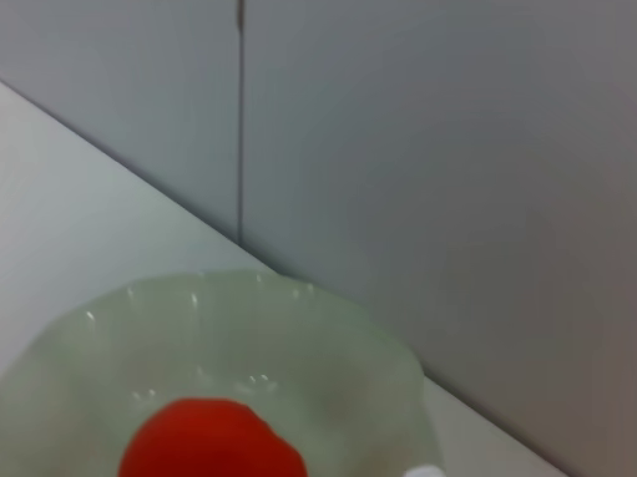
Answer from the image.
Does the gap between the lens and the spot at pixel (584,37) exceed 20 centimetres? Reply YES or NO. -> YES
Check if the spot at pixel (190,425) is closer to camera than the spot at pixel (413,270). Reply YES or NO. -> YES
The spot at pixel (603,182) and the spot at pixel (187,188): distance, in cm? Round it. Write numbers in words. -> Thirty-four centimetres
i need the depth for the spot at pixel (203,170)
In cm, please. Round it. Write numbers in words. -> Fifty-six centimetres
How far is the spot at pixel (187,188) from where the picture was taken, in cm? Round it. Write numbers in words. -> Fifty-nine centimetres
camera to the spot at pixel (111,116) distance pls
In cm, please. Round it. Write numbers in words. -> Sixty-three centimetres
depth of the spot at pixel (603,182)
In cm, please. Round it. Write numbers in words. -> Thirty-three centimetres
